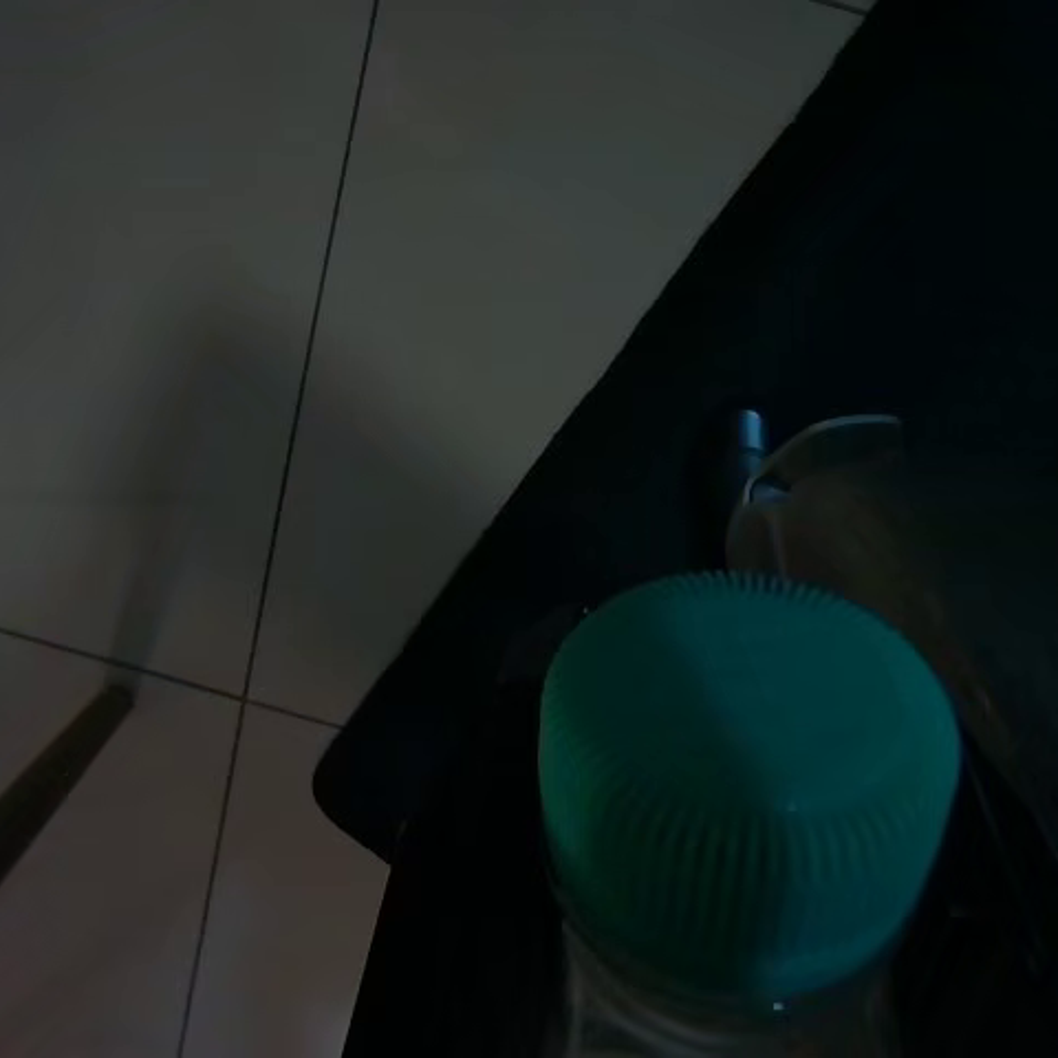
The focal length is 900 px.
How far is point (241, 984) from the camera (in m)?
0.78
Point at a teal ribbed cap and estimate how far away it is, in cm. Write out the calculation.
Position in the image: (752, 748)
Opposite edges: (699, 989), (781, 581)
Span in pixels = √((781 − 699)² + (989 − 581)²) = 416 px
Actual span ≈ 3.1 cm
Distance from the camera = focal length × actual span / span in pixels = 900 × 3.1 / 416 = 6.7 cm
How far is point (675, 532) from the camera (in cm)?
64.6
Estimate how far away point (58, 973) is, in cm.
78.1
